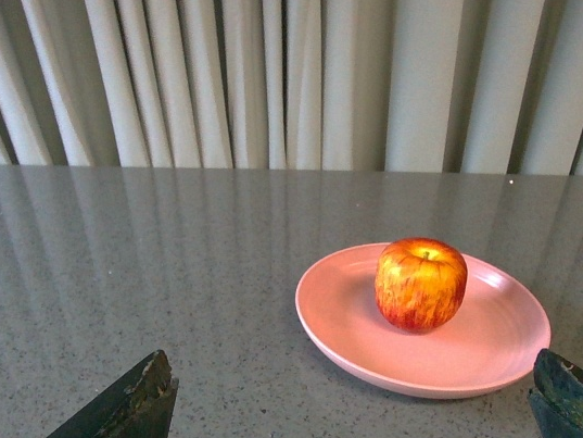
How far would the fingers have to move in a straight line to touch the apple at pixel x=420, y=283? Answer: 8.6 inches.
How far past the fingertips, in the pointing direction, is the plate at pixel x=469, y=362? Answer: 6.3 inches.
To get my fingers lined up with the plate at pixel x=469, y=362, which way and how far do I move sideways? Answer: 4.4 inches to the right.
From the hand camera, give the plate at pixel x=469, y=362's vertical offset from the gripper centerline. Answer: 5.9 inches down.
